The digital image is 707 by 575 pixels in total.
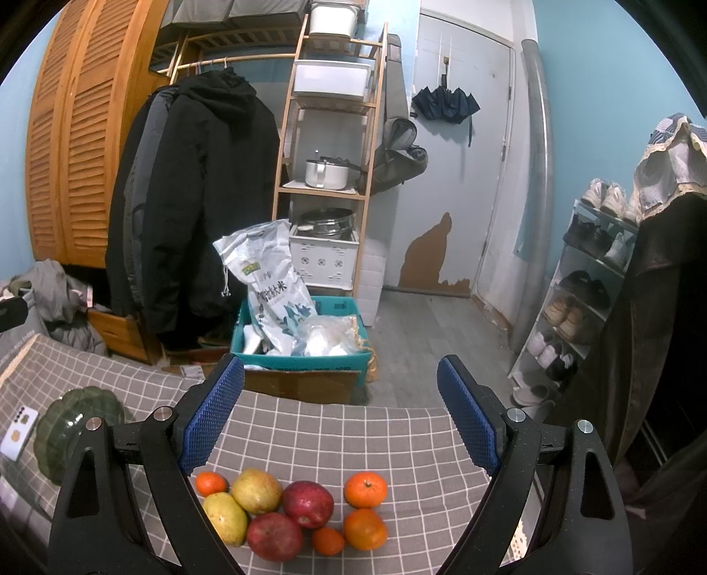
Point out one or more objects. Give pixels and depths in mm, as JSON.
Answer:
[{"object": "checked tablecloth", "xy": [353, 442], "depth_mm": 422}]

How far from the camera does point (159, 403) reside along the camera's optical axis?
0.40 metres

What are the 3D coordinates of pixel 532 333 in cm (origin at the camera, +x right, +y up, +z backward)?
(86.0, -21.2, -100.1)

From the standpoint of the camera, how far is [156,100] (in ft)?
1.71

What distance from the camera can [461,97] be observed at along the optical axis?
3.751 ft

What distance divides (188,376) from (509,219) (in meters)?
1.93

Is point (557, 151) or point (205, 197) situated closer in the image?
point (205, 197)

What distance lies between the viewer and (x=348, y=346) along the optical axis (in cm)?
68.8

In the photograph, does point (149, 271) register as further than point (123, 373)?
Yes

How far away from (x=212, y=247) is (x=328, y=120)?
713 millimetres

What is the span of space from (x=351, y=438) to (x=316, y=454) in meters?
0.07

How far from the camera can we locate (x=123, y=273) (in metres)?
0.64

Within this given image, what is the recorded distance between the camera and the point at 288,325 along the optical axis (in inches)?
27.29

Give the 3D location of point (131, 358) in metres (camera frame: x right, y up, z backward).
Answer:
(-0.902, -0.309, -0.885)

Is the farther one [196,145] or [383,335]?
[383,335]

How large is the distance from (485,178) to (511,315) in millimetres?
918

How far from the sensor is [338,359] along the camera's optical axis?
2.147 ft

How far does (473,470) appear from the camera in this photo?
0.35 meters
